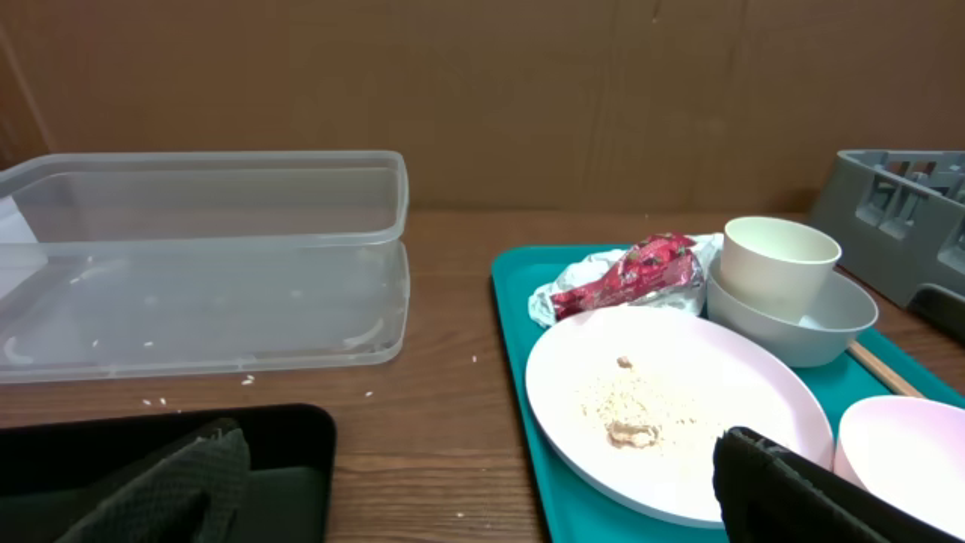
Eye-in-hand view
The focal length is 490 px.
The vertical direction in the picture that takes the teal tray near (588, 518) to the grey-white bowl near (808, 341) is up.
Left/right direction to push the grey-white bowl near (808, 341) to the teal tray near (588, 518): left.
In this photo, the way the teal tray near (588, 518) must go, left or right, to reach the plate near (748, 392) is right.
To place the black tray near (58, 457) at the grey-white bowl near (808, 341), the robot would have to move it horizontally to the right in the image.
